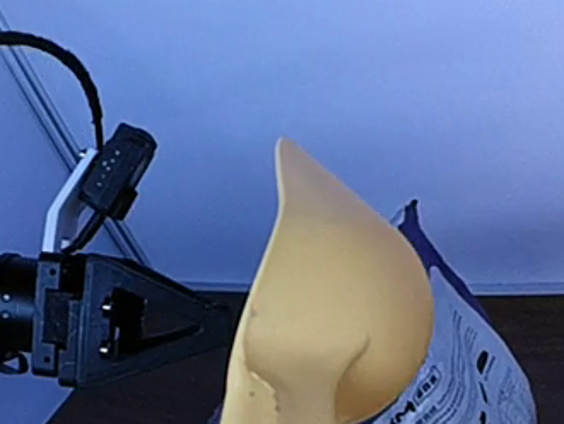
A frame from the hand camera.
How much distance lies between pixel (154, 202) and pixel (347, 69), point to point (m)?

Approx. 0.45 m

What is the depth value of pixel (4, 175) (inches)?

Approx. 35 in

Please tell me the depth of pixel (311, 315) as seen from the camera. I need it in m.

Approx. 0.12 m

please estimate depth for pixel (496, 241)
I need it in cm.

Approx. 69 cm

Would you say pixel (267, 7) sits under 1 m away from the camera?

Yes

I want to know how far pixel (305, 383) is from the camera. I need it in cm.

Approx. 10 cm

